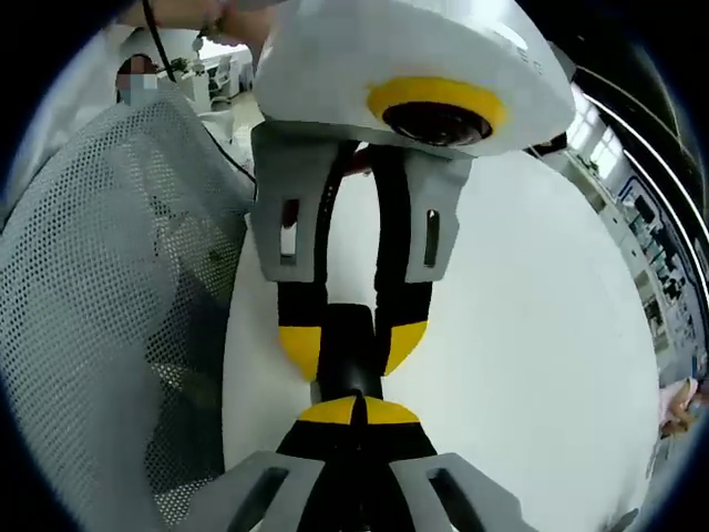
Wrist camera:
Operator: Say how far the remote near <352, 349> is from the point at <432, 265>. (Unit: mm) Just the number.
Robot: 74
Operator: distance from camera to the remote near <352, 349> (mm)? Just the number.
Robot: 147
Operator: From where this photo was taken, how far away is the point at <373, 95> (mm)? Just the number.
Robot: 37
Operator: Estimate depth: the point at <174, 151>. (Unit: mm) Just the number.
Robot: 123
